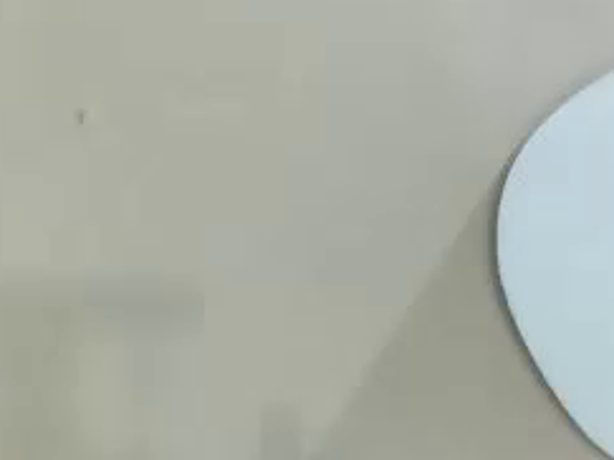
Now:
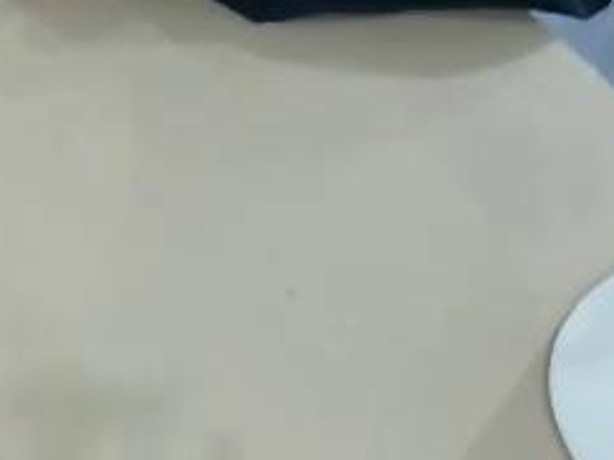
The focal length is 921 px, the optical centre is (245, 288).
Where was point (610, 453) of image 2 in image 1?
[601, 362]
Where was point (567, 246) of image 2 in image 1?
[514, 46]
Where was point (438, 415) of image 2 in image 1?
[321, 310]
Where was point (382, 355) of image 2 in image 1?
[225, 216]
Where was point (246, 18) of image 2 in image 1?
out of view
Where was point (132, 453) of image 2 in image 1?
out of view
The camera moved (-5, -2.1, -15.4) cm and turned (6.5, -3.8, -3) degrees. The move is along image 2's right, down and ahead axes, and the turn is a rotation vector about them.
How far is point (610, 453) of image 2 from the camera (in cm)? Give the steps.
In image 1: (601, 362)
Lens distortion: too large to triangulate
Depth by eye ≈ 38.3 cm
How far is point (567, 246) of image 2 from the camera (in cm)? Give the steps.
In image 1: (514, 46)
Lens distortion: too large to triangulate
Depth by eye ≈ 44.3 cm
